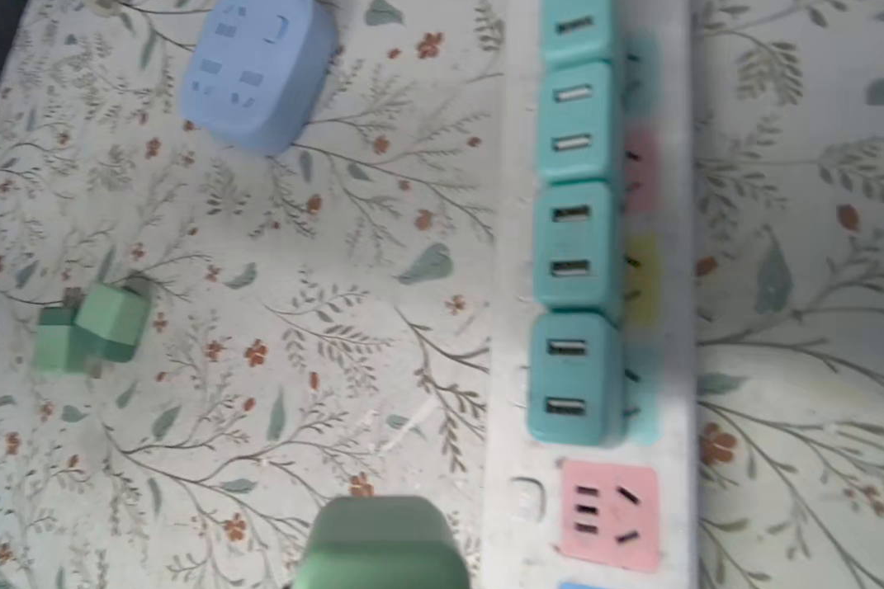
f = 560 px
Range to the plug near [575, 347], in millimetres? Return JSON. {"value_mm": 184}
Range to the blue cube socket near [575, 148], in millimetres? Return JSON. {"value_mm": 193}
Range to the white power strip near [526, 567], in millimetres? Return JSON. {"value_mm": 217}
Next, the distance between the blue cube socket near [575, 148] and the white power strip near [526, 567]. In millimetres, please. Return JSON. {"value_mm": 149}
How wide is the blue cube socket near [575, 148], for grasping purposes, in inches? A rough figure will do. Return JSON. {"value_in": 1}
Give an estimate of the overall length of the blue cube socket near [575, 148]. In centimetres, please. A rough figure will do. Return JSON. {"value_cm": 4}
